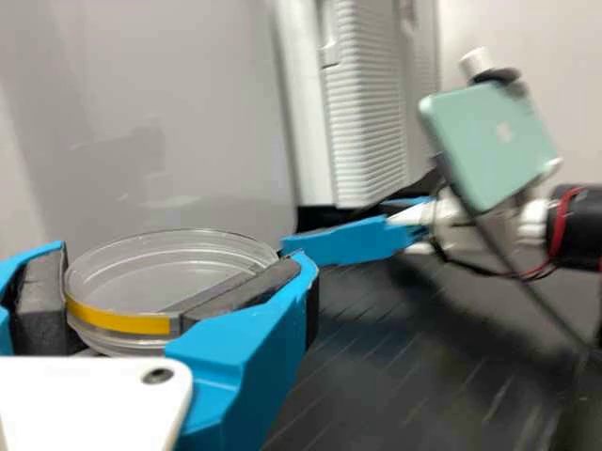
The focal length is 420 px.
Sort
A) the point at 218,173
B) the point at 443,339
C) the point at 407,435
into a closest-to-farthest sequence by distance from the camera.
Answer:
the point at 407,435, the point at 443,339, the point at 218,173

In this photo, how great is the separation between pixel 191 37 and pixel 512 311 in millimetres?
335

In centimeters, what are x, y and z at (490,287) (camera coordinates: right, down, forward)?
(16.2, 5.5, 35.8)

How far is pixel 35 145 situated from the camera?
0.913ft

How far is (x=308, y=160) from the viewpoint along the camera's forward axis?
49.6 centimetres

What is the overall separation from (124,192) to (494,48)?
1.949 ft

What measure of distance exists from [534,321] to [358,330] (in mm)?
124

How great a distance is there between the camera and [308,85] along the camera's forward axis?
1.534 feet

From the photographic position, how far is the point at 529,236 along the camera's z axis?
0.291 m

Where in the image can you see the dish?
(179, 267)

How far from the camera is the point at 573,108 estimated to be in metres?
0.632

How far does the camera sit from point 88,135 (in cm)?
30.2

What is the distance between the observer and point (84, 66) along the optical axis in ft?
0.967

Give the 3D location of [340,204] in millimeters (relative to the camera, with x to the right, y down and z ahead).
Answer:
(50, -21, 498)

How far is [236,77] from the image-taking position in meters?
0.393

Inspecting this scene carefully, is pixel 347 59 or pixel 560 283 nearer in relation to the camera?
pixel 560 283

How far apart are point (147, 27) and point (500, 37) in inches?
21.31

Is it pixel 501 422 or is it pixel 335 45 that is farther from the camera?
pixel 335 45
